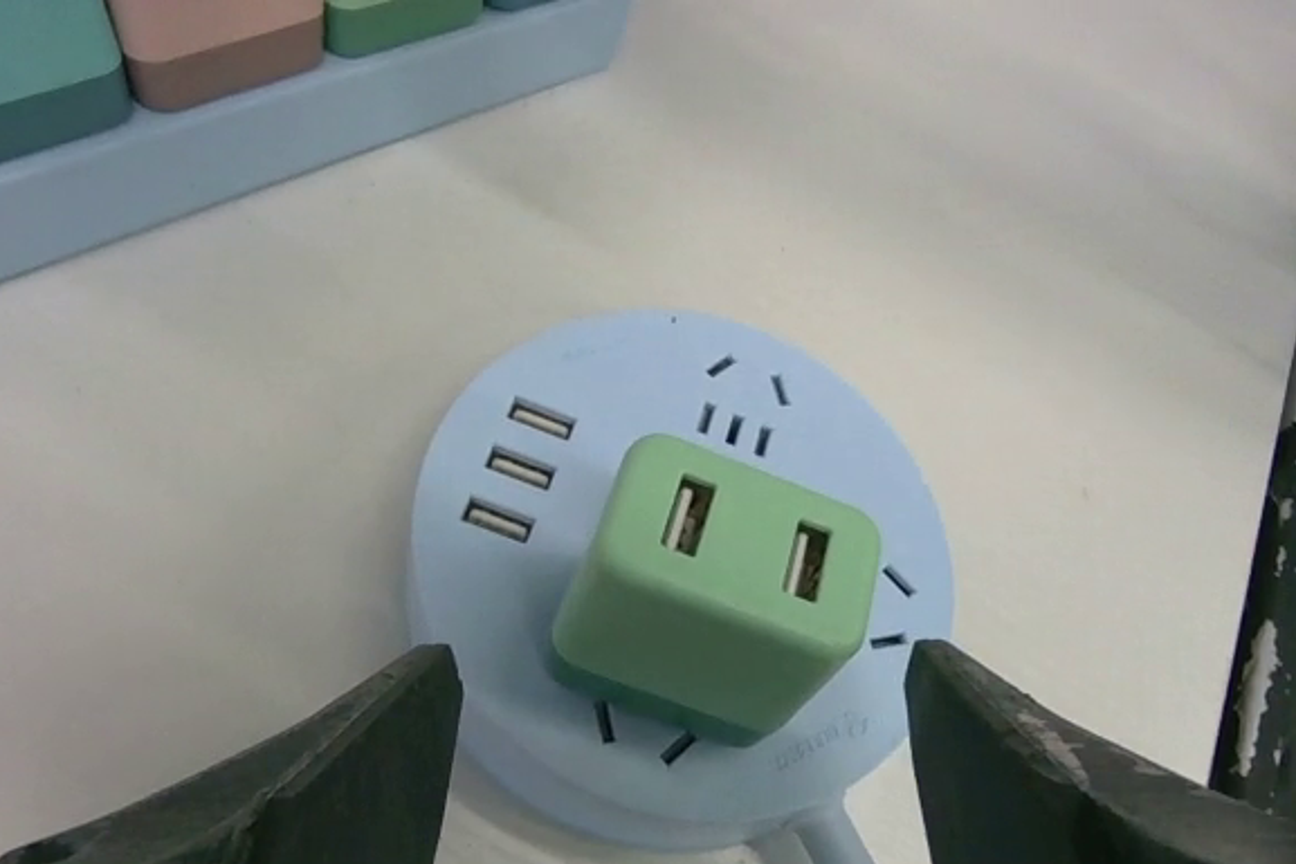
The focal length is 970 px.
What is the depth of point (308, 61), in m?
0.206
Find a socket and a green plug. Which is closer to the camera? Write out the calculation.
Socket: pixel (630, 375), depth ≈ 19.7 cm
Green plug: pixel (717, 604), depth ≈ 13.0 cm
Comparison: 13.0 < 19.7
Closer: green plug
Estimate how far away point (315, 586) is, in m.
0.190
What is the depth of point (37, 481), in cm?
18.4
